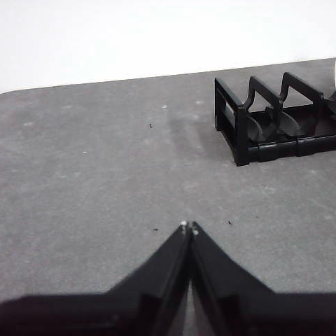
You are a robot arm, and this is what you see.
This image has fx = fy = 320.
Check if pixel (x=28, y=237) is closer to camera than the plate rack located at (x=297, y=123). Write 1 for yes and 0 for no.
1
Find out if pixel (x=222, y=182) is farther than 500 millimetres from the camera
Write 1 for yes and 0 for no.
0
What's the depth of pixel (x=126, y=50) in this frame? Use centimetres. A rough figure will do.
72 centimetres from the camera.
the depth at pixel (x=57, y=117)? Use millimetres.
About 573 millimetres from the camera.
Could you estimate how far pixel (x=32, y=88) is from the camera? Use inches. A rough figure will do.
I'd say 29 inches.
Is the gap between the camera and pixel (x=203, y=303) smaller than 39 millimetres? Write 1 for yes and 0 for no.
0
